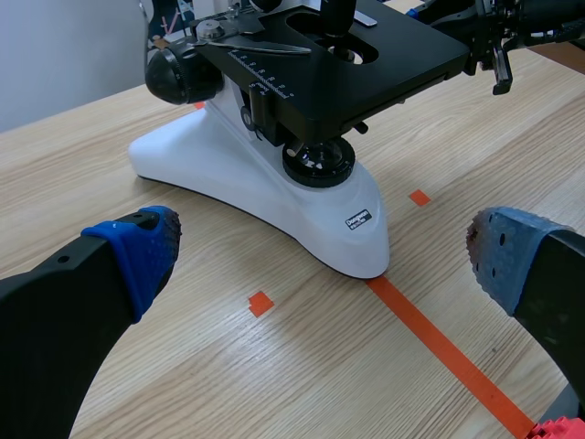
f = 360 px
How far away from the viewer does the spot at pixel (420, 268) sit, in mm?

I'd estimate 343 millimetres.

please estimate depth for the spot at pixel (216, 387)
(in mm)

It's 274 millimetres away.

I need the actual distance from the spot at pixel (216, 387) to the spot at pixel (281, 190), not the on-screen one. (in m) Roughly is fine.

My estimate is 0.17 metres.

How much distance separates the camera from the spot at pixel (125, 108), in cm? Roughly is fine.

Looks like 49 centimetres.

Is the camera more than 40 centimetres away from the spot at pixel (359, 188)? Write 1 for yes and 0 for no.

0

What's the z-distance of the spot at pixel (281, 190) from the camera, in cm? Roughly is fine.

Looks like 32 centimetres.

